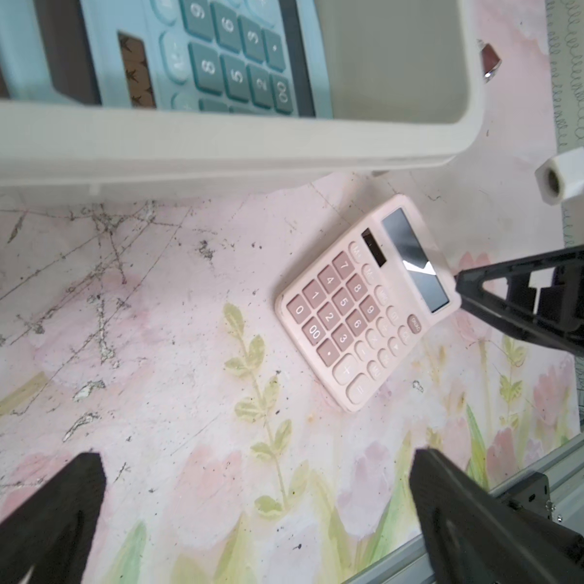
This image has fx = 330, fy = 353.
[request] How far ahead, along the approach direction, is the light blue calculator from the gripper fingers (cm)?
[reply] 9.9 cm
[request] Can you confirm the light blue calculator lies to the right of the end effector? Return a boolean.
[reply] False
